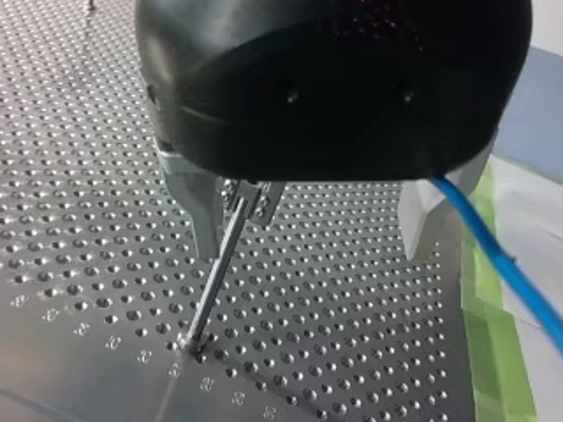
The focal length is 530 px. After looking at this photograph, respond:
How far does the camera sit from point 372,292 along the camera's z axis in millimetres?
435

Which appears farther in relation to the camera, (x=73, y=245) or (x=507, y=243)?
(x=507, y=243)

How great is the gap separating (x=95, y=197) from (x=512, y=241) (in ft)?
1.498

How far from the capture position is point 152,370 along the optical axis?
0.302m

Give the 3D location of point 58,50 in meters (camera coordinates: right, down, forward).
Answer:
(-0.249, -0.180, 0.602)

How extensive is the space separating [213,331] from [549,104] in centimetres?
94.3

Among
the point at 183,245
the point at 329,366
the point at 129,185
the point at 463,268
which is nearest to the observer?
the point at 329,366

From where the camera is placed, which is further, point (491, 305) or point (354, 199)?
point (354, 199)

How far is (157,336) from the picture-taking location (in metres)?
0.323

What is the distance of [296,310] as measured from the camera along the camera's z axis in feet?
1.266

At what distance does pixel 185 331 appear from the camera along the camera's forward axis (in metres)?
0.333

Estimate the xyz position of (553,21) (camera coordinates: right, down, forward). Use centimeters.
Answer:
(65.3, -45.4, 131.6)

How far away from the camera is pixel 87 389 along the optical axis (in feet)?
0.914

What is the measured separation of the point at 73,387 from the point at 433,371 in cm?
24.5

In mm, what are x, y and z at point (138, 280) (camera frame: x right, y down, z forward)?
(-97, 47, 359)

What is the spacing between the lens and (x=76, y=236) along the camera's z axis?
369 millimetres

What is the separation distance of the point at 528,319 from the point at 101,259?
374 millimetres

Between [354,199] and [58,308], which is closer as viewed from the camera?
[58,308]

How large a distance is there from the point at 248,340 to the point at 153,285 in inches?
2.90

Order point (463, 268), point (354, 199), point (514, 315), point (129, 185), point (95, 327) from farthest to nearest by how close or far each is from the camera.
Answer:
point (354, 199)
point (463, 268)
point (514, 315)
point (129, 185)
point (95, 327)

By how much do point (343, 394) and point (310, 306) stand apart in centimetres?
7.5

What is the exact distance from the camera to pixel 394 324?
413mm

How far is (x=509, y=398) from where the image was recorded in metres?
0.390
